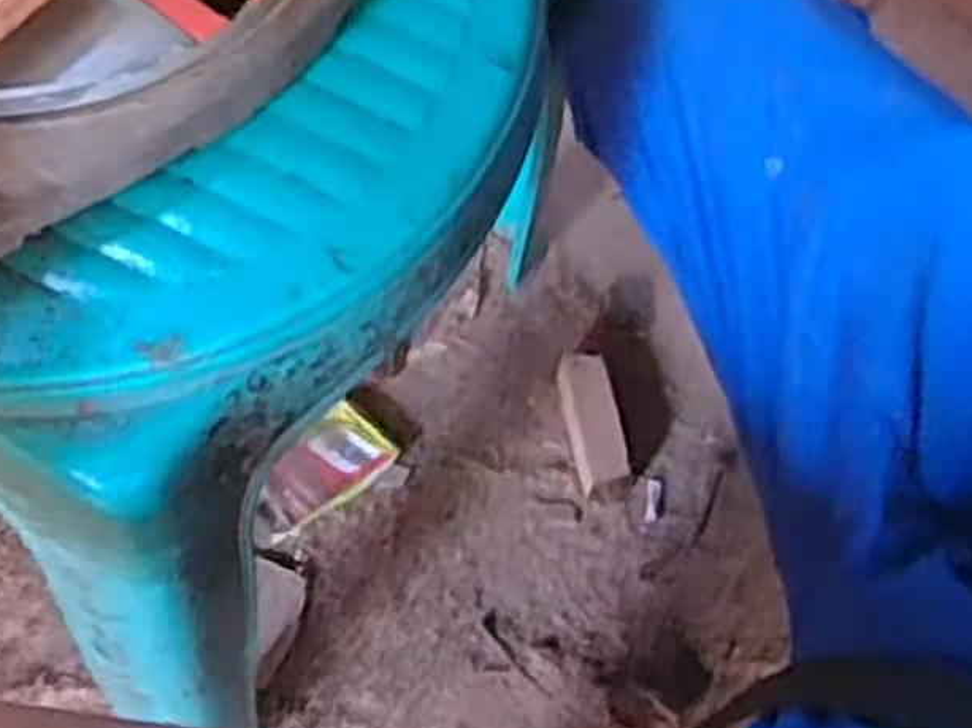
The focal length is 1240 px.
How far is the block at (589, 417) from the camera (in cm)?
86.6
